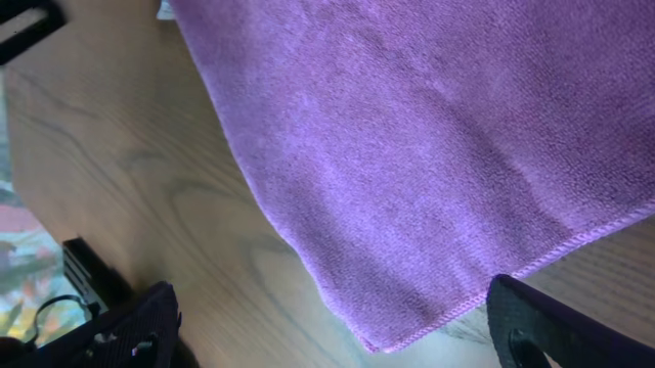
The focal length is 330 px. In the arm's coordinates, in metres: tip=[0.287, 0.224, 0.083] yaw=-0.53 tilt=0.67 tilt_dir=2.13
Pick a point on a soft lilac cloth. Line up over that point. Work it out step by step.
Soft lilac cloth: pixel (437, 122)
Spot straight below the gripper: (431, 229)
Error right in the image ≈ 0.000 m
Error up in the image ≈ 0.055 m
Image right, in the arm's axes = (cos(yaw), sin(yaw)) = (cos(-0.53), sin(-0.53)) = (0.863, -0.506)
Image up, in the arm's axes = (-sin(yaw), cos(yaw)) = (0.506, 0.863)
Move = error right · image right + error up · image up = 0.000 · (0.863, -0.506) + 0.055 · (0.506, 0.863) = (0.028, 0.047) m
New position = tip + move = (0.287, 0.224) + (0.028, 0.047) = (0.315, 0.271) m
Length of the move = √(0.028² + 0.047²) = 0.055 m
Lined up already (within 0.02 m)? 0.055 ≥ 0.02, so no
